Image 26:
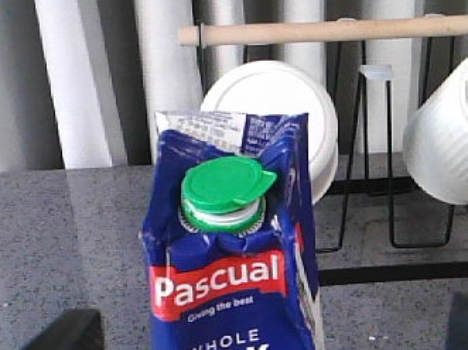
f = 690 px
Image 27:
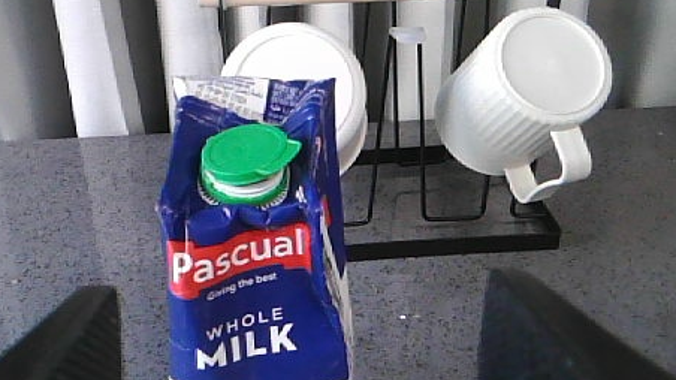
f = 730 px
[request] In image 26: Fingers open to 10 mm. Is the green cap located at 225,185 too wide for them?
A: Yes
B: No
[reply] A
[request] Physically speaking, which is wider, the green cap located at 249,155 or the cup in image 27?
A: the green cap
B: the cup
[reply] B
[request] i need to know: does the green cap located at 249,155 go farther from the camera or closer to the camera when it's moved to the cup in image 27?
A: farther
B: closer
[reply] A
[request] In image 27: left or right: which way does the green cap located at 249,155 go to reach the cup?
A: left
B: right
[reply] B
